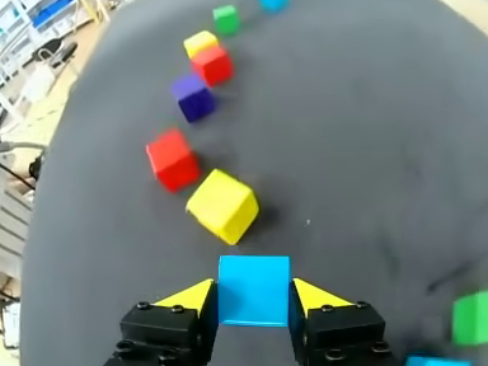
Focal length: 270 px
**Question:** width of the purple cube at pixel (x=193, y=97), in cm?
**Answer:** 3 centimetres wide.

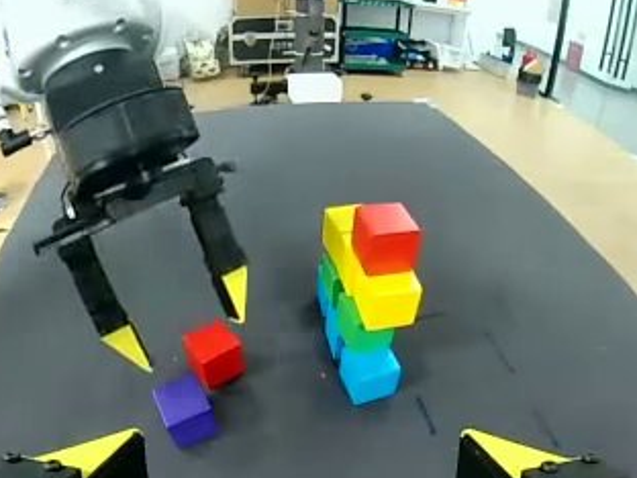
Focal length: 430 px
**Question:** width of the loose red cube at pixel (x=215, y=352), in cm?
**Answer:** 4 centimetres wide.

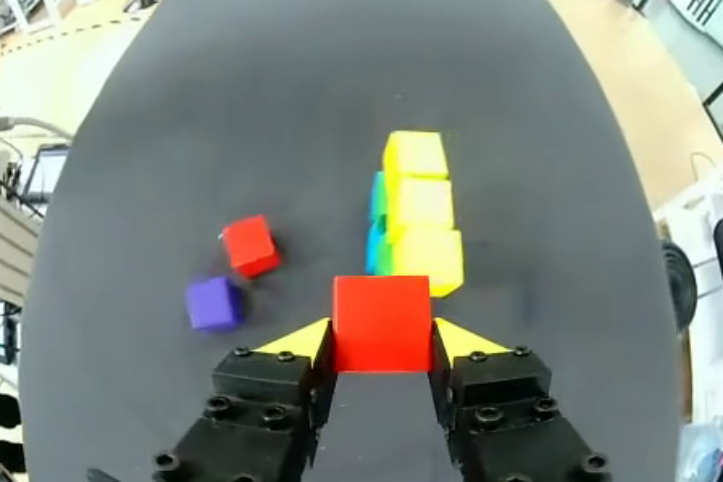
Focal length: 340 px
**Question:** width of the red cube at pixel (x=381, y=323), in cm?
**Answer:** 3 centimetres wide.

